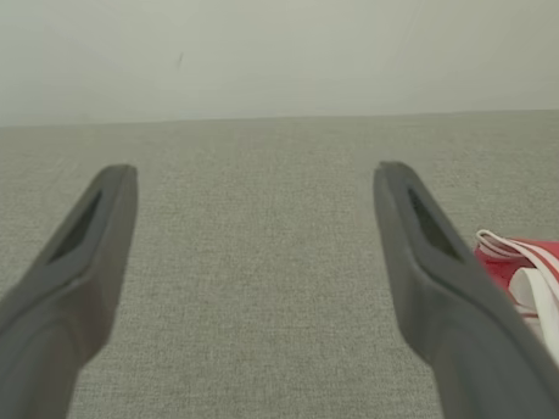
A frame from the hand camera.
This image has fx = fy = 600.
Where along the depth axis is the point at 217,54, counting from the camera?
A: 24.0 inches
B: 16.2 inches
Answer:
A
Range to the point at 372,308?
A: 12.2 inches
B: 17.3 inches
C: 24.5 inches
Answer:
A
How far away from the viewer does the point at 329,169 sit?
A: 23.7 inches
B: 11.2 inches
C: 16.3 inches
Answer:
C
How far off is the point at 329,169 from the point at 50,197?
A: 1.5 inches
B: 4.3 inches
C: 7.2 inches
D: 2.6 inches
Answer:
C
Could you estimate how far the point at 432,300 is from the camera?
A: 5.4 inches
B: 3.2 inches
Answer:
B
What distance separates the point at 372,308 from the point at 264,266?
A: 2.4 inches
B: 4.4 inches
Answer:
A
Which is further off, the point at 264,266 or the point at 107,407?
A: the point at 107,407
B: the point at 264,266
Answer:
B
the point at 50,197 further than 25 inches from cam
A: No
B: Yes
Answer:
A
